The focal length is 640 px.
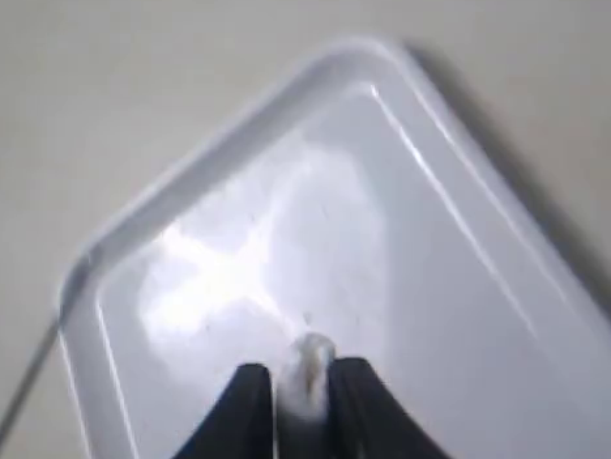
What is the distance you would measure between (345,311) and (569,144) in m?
0.086

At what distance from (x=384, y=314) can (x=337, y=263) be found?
0.026 m

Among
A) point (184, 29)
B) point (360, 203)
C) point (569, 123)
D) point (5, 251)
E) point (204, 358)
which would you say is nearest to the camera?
point (569, 123)

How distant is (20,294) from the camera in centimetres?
32.5

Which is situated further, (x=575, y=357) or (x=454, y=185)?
(x=454, y=185)

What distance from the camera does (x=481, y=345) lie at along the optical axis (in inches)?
7.34

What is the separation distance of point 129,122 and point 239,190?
0.089 m

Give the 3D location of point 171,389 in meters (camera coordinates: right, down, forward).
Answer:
(-0.051, 0.061, 0.246)

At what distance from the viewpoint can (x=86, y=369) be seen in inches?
10.62

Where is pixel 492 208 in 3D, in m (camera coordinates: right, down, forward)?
(0.056, -0.006, 0.193)

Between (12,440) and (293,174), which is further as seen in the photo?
(12,440)

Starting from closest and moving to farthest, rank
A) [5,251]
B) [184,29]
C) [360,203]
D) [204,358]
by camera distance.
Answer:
1. [360,203]
2. [204,358]
3. [184,29]
4. [5,251]

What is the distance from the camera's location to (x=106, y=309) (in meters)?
0.280

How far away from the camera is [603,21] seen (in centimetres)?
19.4

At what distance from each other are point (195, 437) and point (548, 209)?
0.136 metres

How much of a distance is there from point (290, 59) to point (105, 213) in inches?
4.55

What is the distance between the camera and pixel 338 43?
238 mm

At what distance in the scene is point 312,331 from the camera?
0.714ft

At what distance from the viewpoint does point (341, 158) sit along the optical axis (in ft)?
0.756

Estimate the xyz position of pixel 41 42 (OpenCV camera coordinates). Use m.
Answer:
(-0.154, -0.109, 0.376)

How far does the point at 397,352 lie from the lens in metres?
0.200

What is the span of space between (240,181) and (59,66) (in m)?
0.168

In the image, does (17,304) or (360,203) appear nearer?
(360,203)
